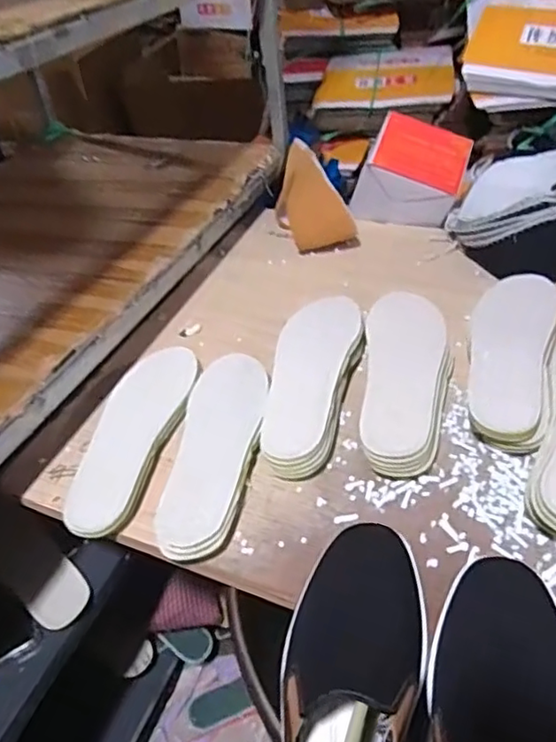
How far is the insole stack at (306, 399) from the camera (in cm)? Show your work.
Opposite edges: (335, 296), (280, 478)
Actual size ~ 20.2 cm
Size in pixels = sqrt((335 - 280)**2 + (478 - 296)**2) = 190 px
Focal length ~ 600 px
Depth = focal length * actual size / size in pixels = 600 * 20.2 / 190 = 63.8 cm
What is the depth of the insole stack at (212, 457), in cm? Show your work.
Opposite edges: (242, 353), (181, 562)
Actual size ~ 21.3 cm
Size in pixels = sqrt((242 - 181)**2 + (562 - 353)**2) = 218 px
Depth = focal length * actual size / size in pixels = 600 * 21.3 / 218 = 58.6 cm
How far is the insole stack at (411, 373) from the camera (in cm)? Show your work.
Opposite edges: (410, 292), (399, 478)
Actual size ~ 19.4 cm
Size in pixels = sqrt((410 - 399)**2 + (478 - 292)**2) = 186 px
Depth = focal length * actual size / size in pixels = 600 * 19.4 / 186 = 62.6 cm
